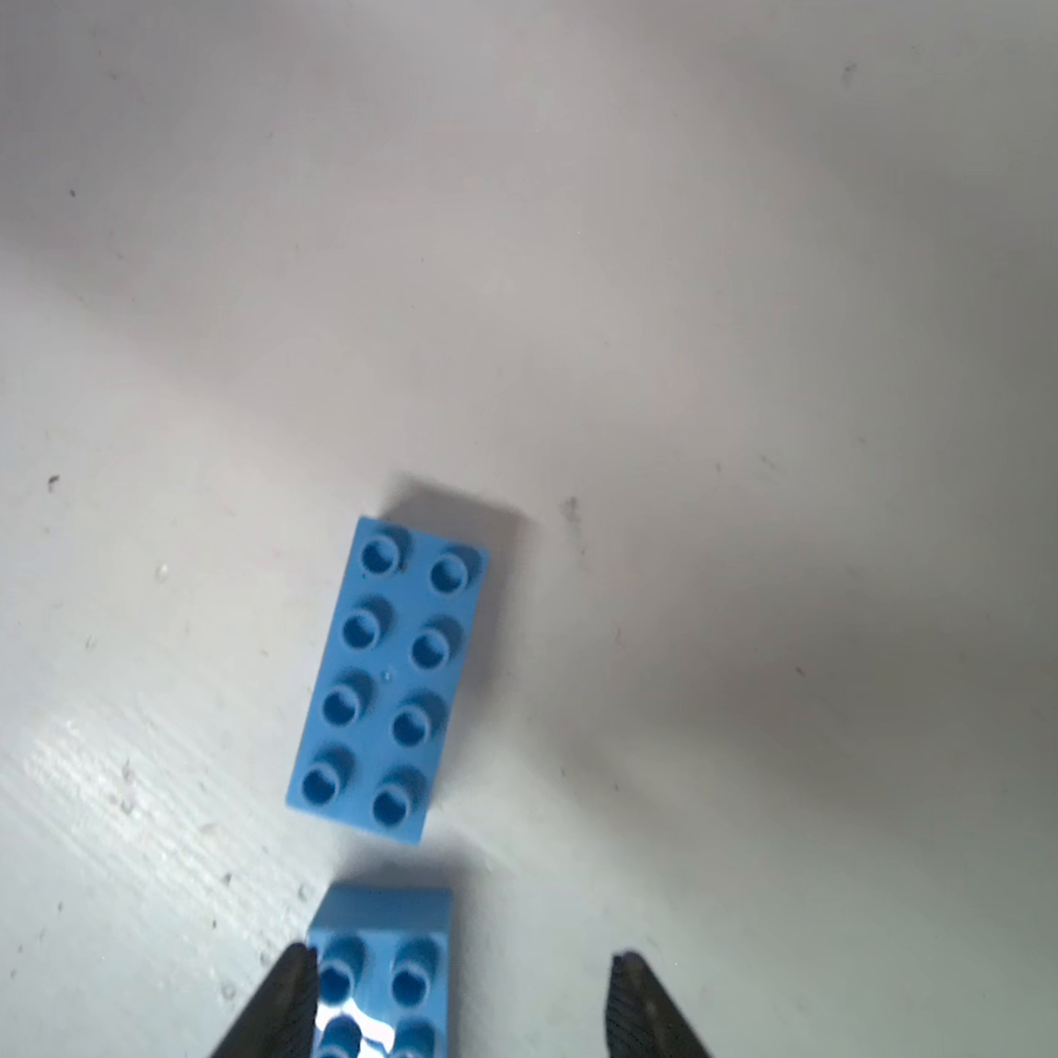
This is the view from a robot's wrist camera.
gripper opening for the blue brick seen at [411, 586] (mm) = 30
